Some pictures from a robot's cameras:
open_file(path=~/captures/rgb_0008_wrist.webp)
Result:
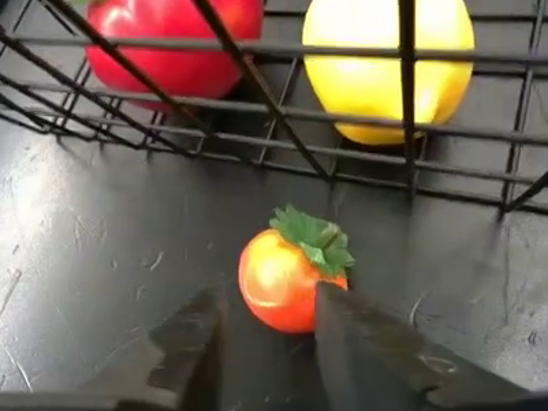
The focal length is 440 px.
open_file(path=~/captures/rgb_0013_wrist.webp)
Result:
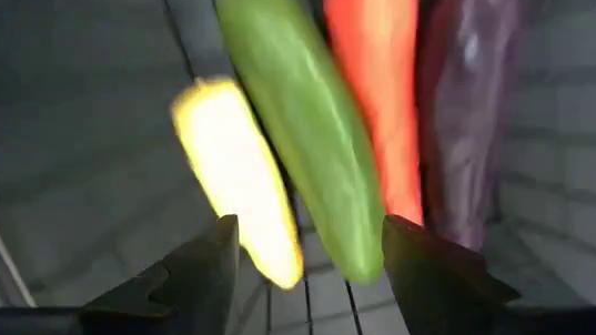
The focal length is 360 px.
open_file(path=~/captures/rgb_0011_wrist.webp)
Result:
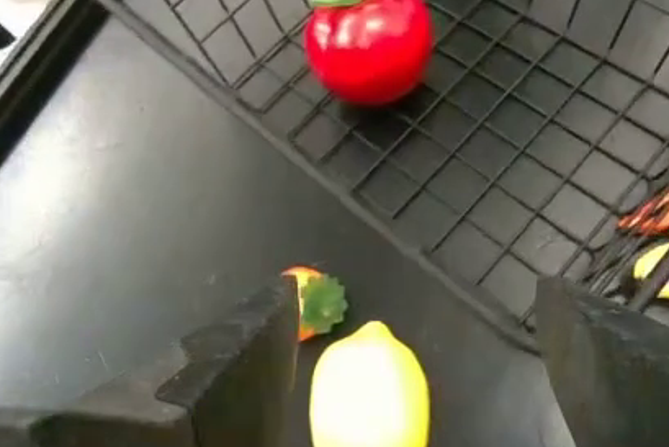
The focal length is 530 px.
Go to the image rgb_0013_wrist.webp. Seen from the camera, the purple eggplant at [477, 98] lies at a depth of 0.165 metres.
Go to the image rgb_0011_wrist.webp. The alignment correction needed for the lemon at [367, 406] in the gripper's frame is 0.012 metres left and 0.092 metres down.
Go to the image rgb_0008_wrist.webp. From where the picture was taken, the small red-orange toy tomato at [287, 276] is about 0.122 metres away.
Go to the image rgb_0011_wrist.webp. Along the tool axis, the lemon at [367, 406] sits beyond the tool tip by 0.074 metres.
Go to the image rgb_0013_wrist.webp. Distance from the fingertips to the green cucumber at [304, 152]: 0.066 metres.
